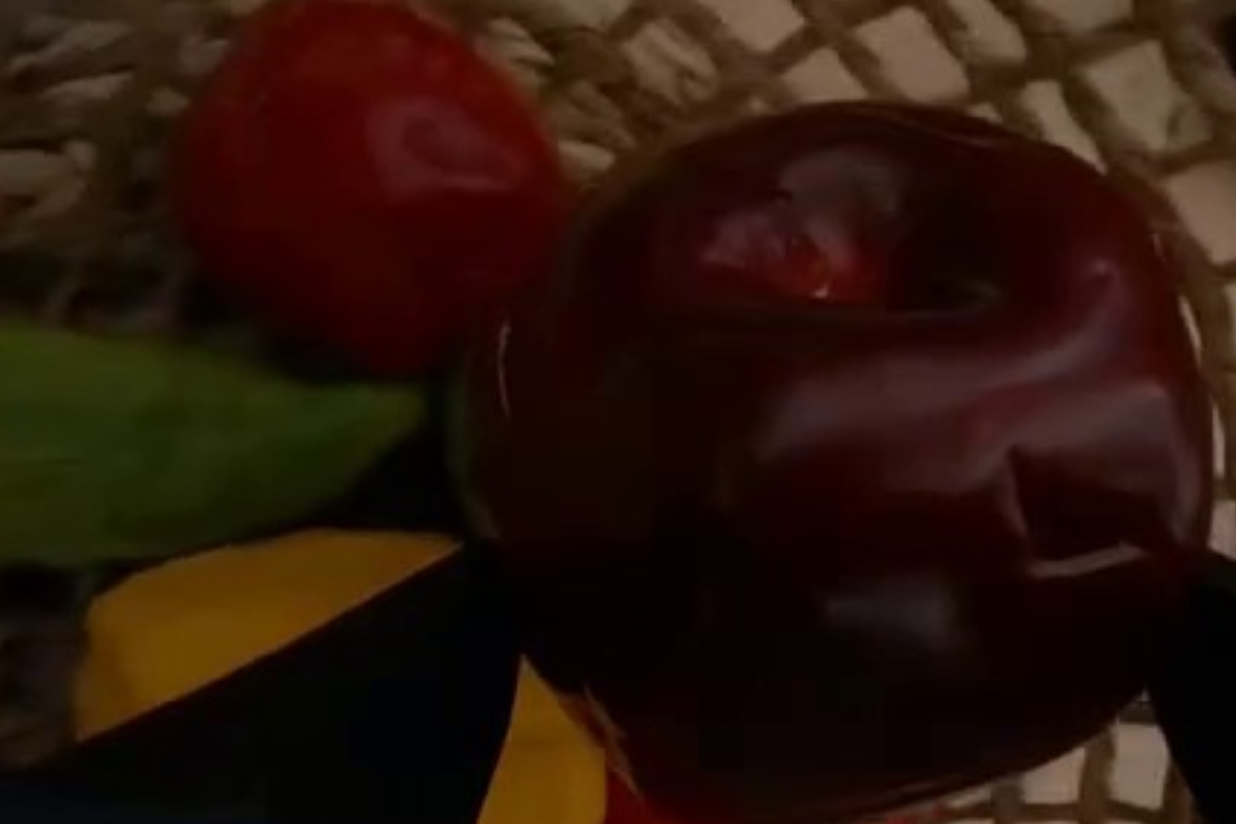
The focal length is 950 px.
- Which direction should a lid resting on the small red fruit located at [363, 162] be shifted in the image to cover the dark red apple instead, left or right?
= right
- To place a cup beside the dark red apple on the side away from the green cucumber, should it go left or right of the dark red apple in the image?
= right
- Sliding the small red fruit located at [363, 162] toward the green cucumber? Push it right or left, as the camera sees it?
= left
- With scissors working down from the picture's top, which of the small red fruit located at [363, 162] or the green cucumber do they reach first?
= the small red fruit
